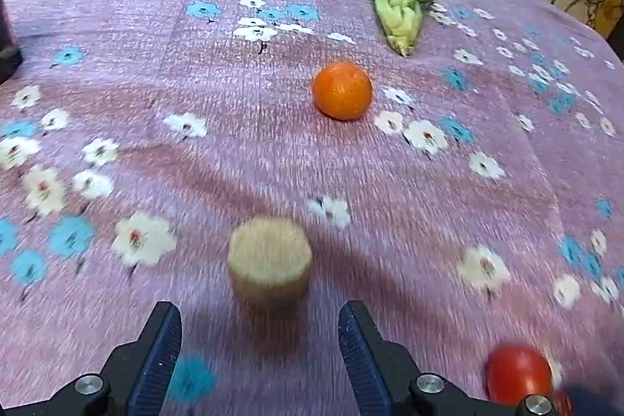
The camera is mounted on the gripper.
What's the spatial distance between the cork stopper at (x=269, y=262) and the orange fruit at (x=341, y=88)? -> 10.8 centimeters
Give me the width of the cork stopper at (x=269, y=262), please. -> 3.0 centimeters
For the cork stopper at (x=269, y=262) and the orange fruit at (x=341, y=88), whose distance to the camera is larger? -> the orange fruit
